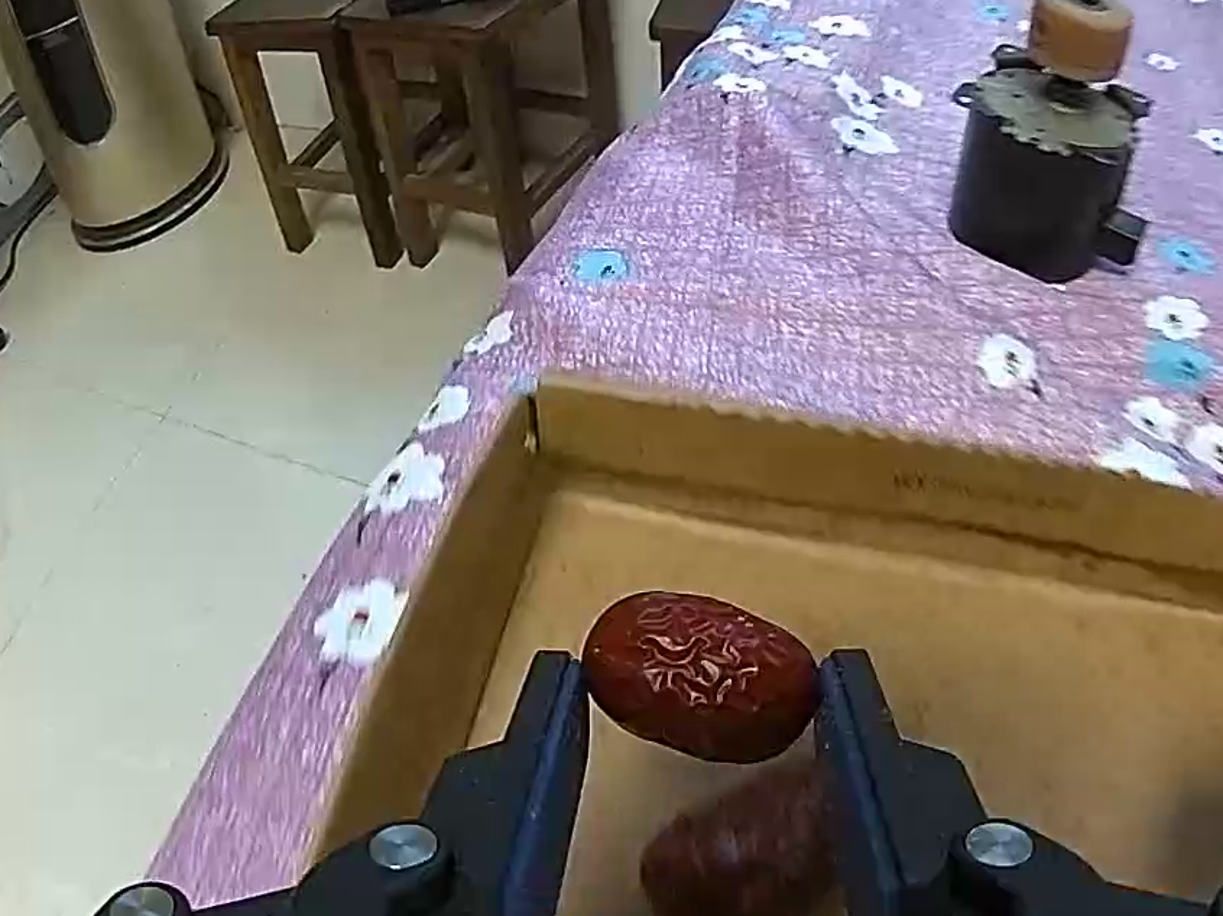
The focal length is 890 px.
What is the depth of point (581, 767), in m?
0.11
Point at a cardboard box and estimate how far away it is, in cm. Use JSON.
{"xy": [1122, 649], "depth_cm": 19.2}
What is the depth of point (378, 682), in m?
0.14
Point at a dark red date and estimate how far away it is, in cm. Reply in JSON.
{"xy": [697, 675], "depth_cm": 11.3}
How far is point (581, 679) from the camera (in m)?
0.12
